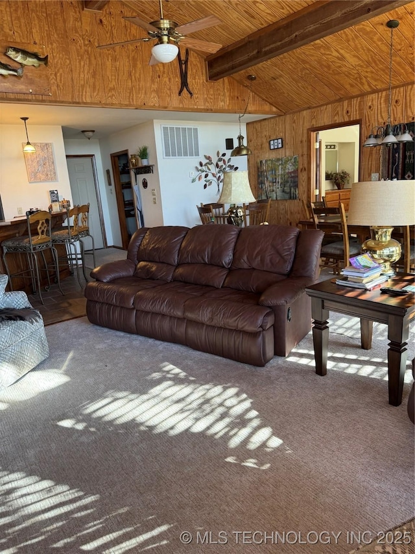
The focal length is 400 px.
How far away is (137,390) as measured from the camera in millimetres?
2770

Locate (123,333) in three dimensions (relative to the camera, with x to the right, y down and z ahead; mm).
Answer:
(-814, 547, 3854)

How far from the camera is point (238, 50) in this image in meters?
5.56

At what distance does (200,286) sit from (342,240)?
7.28 ft

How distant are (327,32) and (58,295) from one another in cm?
459

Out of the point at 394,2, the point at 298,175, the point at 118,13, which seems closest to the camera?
the point at 394,2

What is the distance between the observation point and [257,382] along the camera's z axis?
9.04 ft

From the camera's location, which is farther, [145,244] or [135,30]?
[135,30]

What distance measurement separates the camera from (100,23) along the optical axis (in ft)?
16.8

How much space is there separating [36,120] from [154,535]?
6.10m

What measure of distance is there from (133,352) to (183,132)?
488 cm

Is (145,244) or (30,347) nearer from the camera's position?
(30,347)

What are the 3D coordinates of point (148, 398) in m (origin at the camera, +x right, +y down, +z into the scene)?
(-0.39, 0.81, 2.65)

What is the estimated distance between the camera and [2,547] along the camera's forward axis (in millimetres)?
1617

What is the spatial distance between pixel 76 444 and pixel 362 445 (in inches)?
60.9

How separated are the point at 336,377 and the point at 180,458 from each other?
126 centimetres

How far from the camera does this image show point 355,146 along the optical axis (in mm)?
9727

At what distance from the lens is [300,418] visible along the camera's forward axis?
7.59 feet

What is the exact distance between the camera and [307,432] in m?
2.18

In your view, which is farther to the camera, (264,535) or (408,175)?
(408,175)

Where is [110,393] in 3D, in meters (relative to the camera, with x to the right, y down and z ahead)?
(-0.67, 0.80, 2.75)

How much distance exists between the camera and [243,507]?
1.72 m

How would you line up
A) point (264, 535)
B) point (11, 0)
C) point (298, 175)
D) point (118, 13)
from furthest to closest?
point (298, 175), point (118, 13), point (11, 0), point (264, 535)
